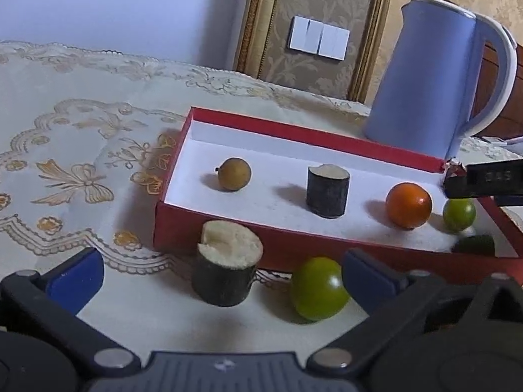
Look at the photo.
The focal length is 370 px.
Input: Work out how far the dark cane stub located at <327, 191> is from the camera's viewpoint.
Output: about 28.0 cm
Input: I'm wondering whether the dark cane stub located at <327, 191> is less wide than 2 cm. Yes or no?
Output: no
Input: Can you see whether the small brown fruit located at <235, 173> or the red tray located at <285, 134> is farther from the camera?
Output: the red tray
